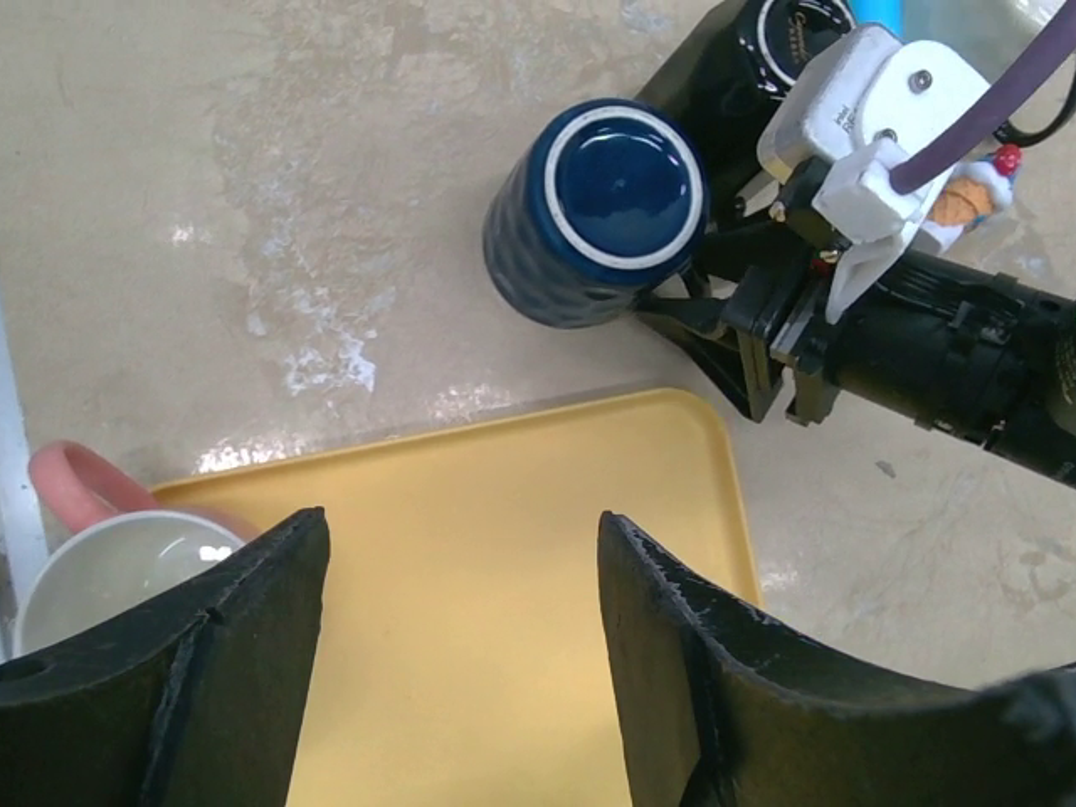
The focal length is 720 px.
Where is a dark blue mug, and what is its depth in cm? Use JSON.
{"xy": [596, 222], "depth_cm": 29.7}
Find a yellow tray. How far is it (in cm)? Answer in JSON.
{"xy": [461, 715], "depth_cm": 35.3}
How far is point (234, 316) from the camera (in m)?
0.347
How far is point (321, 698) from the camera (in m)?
0.341
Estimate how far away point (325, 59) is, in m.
0.364
